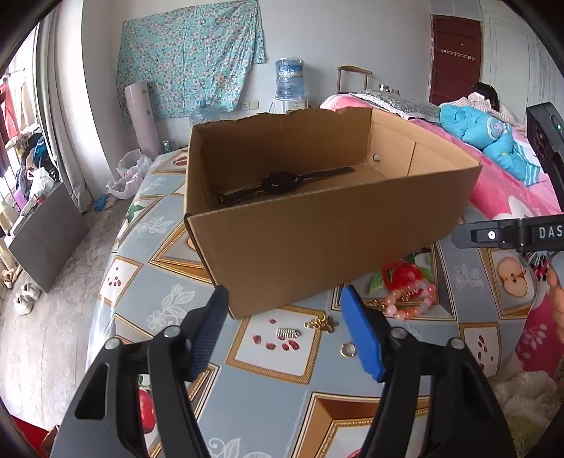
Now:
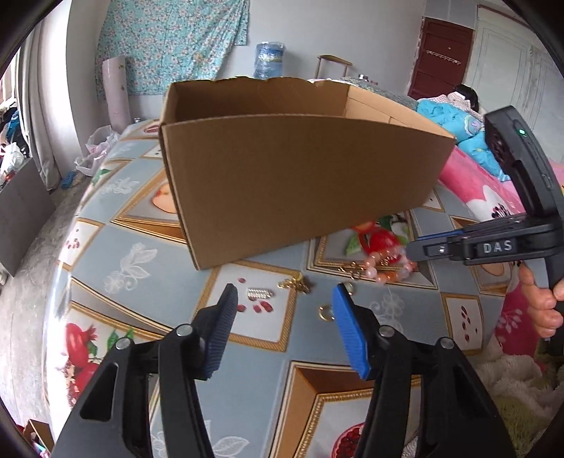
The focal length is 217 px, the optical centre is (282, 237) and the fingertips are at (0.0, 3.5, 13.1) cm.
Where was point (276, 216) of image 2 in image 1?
[302, 269]
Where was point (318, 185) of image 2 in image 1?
[340, 241]
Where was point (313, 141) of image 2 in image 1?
[334, 209]
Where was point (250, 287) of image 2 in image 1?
[280, 327]
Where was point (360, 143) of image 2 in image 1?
[380, 200]
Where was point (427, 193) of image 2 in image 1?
[454, 222]
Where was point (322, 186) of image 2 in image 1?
[344, 241]
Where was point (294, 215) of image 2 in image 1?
[319, 266]
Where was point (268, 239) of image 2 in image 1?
[296, 288]
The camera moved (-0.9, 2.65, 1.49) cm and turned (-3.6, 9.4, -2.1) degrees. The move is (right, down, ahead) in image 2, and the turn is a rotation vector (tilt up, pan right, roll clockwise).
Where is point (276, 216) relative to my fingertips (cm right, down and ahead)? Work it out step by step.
In image 1: (302, 269)
Lens distortion: small
Corrected for the turn = (302, 269) rotated by (3.6, -9.4, 2.1) degrees = (265, 255)
Parallax in y = 255 - 216 = 39 px
Pixels from centre = 255 - 237 = 18 px
Depth = (focal length · move down - pixels from centre · move ahead) / parallax = (217 · 2.65 - 18 · 1.49) / 39 = (575.05 - 26.82) / 39 = 548.23 / 39 = 14.1 cm
Right of the camera = (x - centre x) · depth / focal length = (276 - 282) · 14.1 / 217 = -0.4 cm
Down from the camera = (y - centre y) · depth / focal length = (216 - 237) · 14.1 / 217 = -1.4 cm
From the fingertips = (right, down, depth) - fingertips = (-0.4, -1.4, 14.1) - (0.0, 3.5, 13.1) = (-0.4, -4.9, 1.0) cm
Between the fingers? no
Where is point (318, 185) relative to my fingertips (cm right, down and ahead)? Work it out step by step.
In image 1: (340, 241)
Lens distortion: small
Corrected for the turn = (340, 241) rotated by (3.6, -9.4, 2.1) degrees = (303, 229)
Parallax in y = 229 - 185 = 44 px
Pixels from centre = 229 - 237 = -8 px
Depth = (focal length · move down - pixels from centre · move ahead) / parallax = (217 · 2.65 - (-8) · 1.49) / 44 = (575.05 - (-11.92)) / 44 = 586.97 / 44 = 13.3 cm
Right of the camera = (x - centre x) · depth / focal length = (318 - 282) · 13.3 / 217 = 2.2 cm
Down from the camera = (y - centre y) · depth / focal length = (185 - 237) · 13.3 / 217 = -3.2 cm
From the fingertips = (right, down, depth) - fingertips = (2.2, -3.2, 13.3) - (0.0, 3.5, 13.1) = (2.2, -6.7, 0.2) cm
Between the fingers? no
